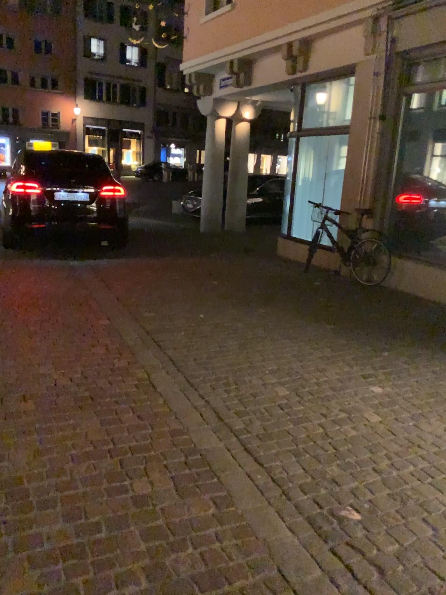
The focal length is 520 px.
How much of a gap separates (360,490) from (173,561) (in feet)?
3.15

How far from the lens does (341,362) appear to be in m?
4.03

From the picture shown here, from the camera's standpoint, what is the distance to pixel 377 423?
308cm

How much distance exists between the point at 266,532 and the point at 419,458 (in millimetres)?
1022

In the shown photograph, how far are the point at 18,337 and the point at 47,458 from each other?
1.92 meters

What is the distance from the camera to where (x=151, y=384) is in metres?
3.52

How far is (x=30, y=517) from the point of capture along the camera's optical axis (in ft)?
6.97

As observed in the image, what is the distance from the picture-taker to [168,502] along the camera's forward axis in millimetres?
2290

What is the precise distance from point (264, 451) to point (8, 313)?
3.13m

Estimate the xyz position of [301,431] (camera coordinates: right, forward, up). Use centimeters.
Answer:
(45, 298, -76)

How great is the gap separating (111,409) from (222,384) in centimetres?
81

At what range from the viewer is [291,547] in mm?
2083

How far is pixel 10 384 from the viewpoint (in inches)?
131

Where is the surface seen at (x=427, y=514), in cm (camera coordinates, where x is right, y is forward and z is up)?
(88, 229, -94)

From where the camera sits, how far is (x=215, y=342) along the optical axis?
14.6 ft

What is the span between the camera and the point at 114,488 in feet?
7.72

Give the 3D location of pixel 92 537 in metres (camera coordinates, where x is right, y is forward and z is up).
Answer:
(-0.51, 2.04, -0.93)

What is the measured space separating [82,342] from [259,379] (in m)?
1.52
